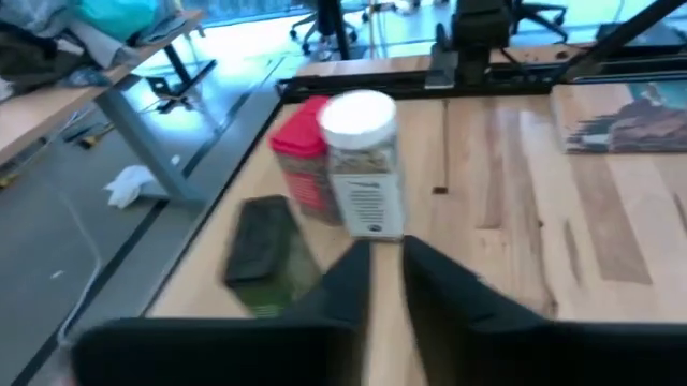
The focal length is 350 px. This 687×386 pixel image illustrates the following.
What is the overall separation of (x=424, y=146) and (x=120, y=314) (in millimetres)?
1468

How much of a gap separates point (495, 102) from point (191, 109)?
254.1 centimetres

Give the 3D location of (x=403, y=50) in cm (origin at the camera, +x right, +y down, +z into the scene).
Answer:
(42.7, -110.1, 260.9)

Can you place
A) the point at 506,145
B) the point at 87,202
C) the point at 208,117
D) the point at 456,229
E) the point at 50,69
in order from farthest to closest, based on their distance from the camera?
the point at 208,117 → the point at 87,202 → the point at 50,69 → the point at 506,145 → the point at 456,229

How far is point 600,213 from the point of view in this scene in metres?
0.428

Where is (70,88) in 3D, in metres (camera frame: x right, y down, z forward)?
(-0.792, -0.311, 0.985)

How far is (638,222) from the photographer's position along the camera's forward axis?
41.0 cm

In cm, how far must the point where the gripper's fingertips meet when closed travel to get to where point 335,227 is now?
19.4

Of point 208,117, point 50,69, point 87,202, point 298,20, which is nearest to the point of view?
point 50,69

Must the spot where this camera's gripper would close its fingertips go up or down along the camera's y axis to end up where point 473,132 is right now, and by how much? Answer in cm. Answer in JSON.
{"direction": "up", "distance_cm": 12.7}

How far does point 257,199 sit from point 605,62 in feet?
2.263

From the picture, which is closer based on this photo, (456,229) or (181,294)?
(181,294)

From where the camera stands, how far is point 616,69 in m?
0.601

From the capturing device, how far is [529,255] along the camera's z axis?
0.407 meters

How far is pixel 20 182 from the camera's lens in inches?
92.52

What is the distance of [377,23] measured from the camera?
312.3cm

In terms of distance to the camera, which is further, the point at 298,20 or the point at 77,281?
the point at 298,20

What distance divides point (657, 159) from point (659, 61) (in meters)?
0.235

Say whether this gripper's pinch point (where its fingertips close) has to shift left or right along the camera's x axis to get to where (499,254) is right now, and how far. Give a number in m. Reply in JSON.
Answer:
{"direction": "right", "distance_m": 0.174}

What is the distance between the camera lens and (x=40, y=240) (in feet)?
6.144

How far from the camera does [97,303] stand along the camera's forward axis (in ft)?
4.863

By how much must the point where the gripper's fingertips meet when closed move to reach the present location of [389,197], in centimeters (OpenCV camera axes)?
(1.9, -1.8, 12.6)

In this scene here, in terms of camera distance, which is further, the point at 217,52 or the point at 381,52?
the point at 217,52

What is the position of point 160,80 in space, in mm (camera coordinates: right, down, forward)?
(-1586, -989, 2938)

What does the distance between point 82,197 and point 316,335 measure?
102.70 inches

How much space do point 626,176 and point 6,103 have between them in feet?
4.833

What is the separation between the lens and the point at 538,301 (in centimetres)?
36.7
